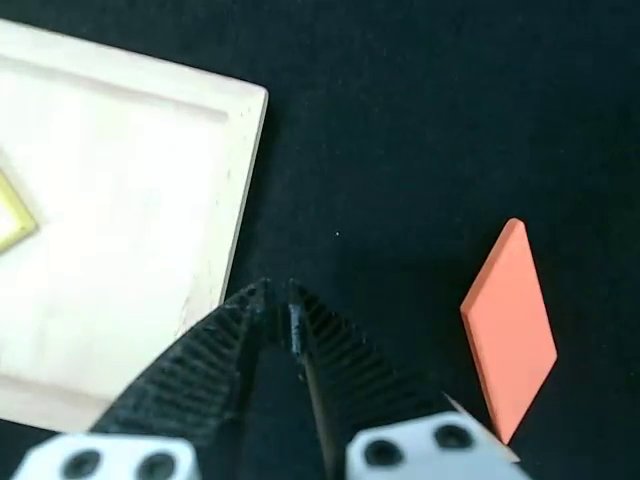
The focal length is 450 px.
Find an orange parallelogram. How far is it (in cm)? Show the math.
Location: (510, 331)
Opposite edges: (469, 341), (548, 320)
Apparent size = √((548 - 469)² + (341 - 320)²) = 82 px
Real size ≈ 2.6 cm
Depth = focal length · real size / apparent size = 450 · 2.6 / 82 = 14.3 cm
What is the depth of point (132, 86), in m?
0.144
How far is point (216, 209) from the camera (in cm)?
15.0
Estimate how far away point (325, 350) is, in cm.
10.0
